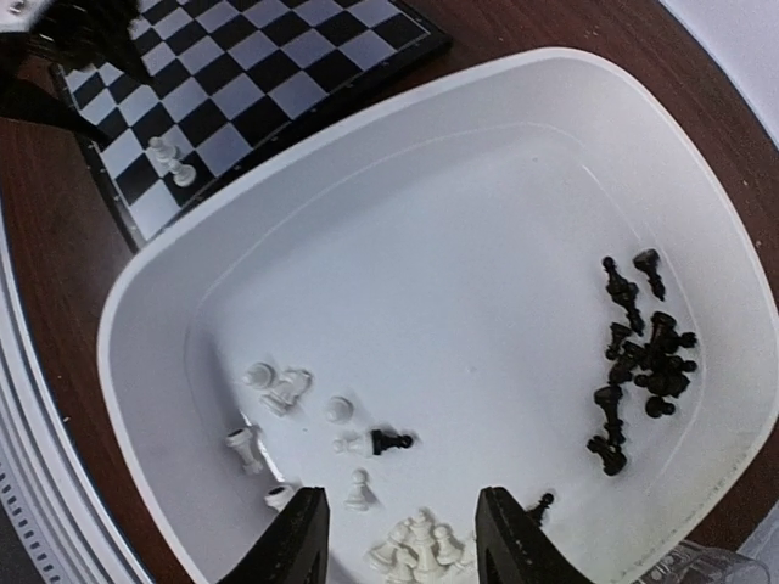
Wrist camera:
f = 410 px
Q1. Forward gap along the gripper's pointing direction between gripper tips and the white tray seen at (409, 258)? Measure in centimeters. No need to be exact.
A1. 18 cm

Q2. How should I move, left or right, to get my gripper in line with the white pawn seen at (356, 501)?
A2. left

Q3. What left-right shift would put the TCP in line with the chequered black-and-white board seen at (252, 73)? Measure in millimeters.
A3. left by 108 mm

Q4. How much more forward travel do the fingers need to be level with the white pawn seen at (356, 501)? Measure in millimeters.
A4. 93 mm

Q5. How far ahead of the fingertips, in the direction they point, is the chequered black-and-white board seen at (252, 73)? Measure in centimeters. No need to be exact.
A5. 24 cm

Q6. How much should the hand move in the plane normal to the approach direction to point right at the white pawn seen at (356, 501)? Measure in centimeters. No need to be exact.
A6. left by 3 cm, down by 12 cm

